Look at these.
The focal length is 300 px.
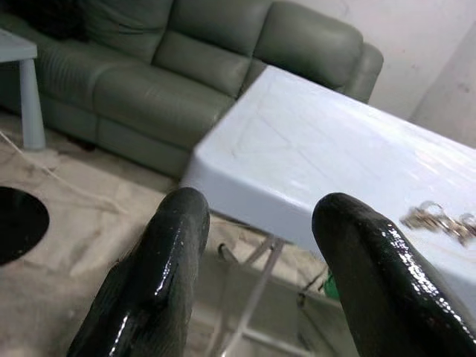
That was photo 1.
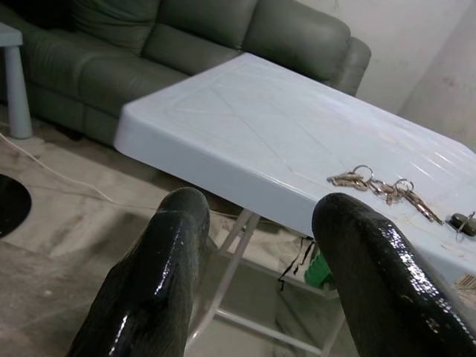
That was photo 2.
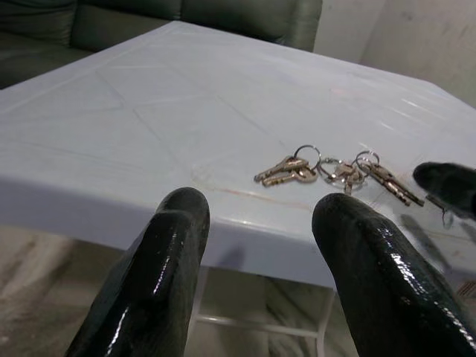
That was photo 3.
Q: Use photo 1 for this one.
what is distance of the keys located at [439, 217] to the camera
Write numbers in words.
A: thirty-six centimetres
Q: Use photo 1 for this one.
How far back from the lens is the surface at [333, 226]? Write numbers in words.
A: nine centimetres
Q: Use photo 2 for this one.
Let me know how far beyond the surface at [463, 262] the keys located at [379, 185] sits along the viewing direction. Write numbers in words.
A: eight centimetres
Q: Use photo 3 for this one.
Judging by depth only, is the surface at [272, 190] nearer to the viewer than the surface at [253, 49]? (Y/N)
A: Y
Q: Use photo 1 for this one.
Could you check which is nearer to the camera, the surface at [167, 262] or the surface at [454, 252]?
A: the surface at [167, 262]
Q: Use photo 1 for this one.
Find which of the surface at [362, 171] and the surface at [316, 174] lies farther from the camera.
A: the surface at [362, 171]
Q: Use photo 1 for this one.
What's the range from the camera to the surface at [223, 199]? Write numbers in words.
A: twenty-seven centimetres
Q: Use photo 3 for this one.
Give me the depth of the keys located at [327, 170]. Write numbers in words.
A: twenty-six centimetres
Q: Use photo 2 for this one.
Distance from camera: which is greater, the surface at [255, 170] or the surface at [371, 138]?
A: the surface at [371, 138]
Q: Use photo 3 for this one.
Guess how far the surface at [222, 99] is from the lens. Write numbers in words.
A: thirty-six centimetres
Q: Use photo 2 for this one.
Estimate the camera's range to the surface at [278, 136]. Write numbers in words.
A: thirty-nine centimetres
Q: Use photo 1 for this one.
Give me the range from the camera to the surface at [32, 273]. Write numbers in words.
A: eighty-seven centimetres
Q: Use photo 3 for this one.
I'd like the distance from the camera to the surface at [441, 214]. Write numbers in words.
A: twenty-four centimetres
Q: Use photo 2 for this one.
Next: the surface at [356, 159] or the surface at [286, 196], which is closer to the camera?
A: the surface at [286, 196]
